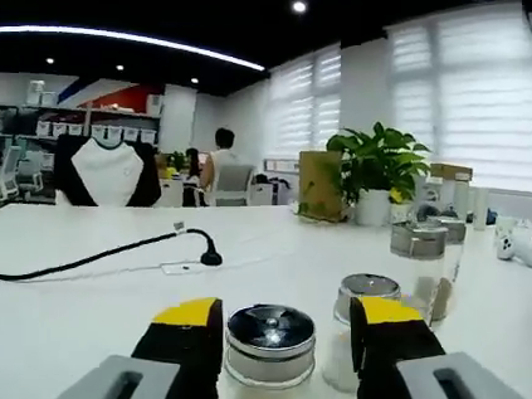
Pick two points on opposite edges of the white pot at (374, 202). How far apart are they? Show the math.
Actual size ≈ 11.4 cm
Opposite edges: (356, 208), (389, 208)
Size in the image = 389 - 356 = 33 px
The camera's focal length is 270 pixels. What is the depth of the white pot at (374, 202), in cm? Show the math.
Distance = focal length * actual size / size in the image = 270 * 11.4 / 33 = 93.3 cm
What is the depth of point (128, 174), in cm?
91.8
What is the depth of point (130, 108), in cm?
415.8
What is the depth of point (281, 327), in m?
0.110
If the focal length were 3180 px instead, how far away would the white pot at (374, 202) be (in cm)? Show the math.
Distance = focal length * actual size / size in the image = 3180 * 11.4 / 33 = 1098.5 cm
